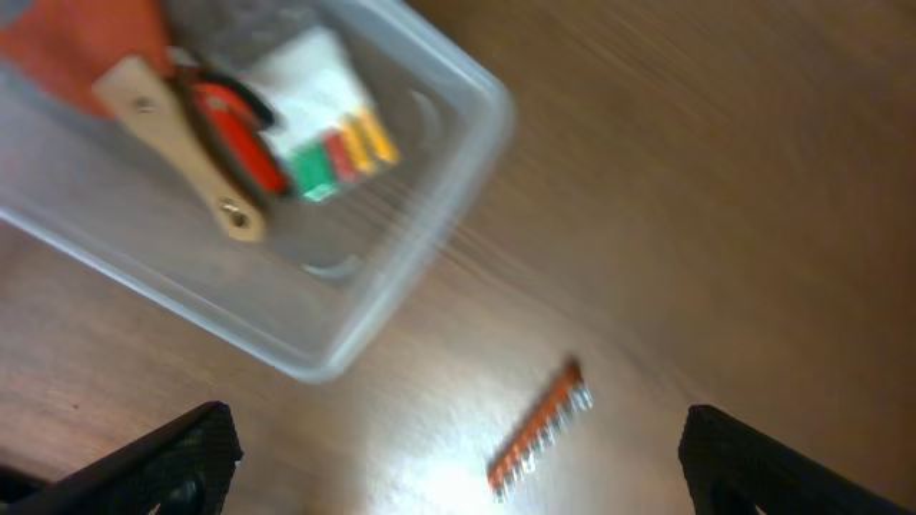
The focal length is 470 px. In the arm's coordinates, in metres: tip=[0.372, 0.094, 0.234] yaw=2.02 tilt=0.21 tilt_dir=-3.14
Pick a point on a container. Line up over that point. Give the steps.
Container: at (296, 295)
Where the gripper would land: (423, 224)
Error right in the image ≈ -0.093 m
Error up in the image ≈ -0.053 m
Image right, in the arm's axes = (cos(yaw), sin(yaw)) = (cos(2.02), sin(2.02)) = (-0.434, 0.901)
Image up, in the arm's axes = (-sin(yaw), cos(yaw)) = (-0.901, -0.434)
Move = error right × image right + error up × image up = -0.093 × (-0.434, 0.901) + (-0.053) × (-0.901, -0.434) = (0.088, -0.061) m
Goal = tip + move = (0.372, 0.094) + (0.088, -0.061) = (0.460, 0.033) m
Distance to move = √(0.088² + (-0.061)²) = 0.107 m
Lined up to begin with (within 0.02 m)? 0.107 ≥ 0.02, so no
